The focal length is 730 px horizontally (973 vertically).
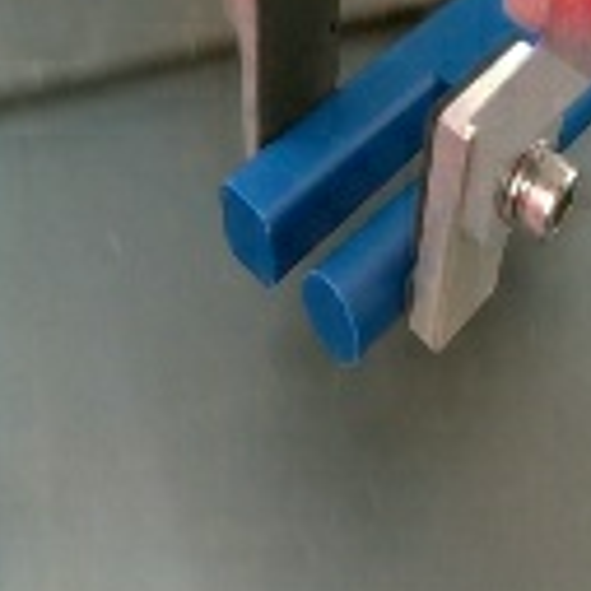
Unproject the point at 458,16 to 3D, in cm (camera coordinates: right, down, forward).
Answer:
(4.0, -5.2, 18.3)

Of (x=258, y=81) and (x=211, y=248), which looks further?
(x=211, y=248)

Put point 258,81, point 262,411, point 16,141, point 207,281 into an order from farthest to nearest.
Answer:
point 16,141
point 207,281
point 262,411
point 258,81

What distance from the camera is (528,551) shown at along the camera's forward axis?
0.490 feet

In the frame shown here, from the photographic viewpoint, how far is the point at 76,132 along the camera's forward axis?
0.22 m

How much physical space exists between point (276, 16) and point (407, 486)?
7.8 cm

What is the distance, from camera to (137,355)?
17.9cm

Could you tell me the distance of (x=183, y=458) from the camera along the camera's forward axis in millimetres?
164

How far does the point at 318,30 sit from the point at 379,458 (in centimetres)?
7.0

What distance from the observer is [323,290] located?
0.463ft

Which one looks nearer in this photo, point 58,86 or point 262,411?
point 262,411

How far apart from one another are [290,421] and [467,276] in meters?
0.05

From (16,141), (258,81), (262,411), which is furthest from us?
(16,141)

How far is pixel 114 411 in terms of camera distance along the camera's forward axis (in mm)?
171

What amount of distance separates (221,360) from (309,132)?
4.7 centimetres

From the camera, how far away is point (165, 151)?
0.712 ft

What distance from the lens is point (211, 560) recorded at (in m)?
0.15

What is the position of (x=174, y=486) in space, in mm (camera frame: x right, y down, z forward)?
(-27, 32, 160)

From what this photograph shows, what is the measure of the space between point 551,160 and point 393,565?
0.07m

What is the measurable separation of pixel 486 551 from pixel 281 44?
0.09 meters

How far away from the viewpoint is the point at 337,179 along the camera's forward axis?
15.8cm

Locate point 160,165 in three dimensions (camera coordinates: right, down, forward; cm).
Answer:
(-3.9, -2.8, 21.4)

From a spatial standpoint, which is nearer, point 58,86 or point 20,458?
point 20,458
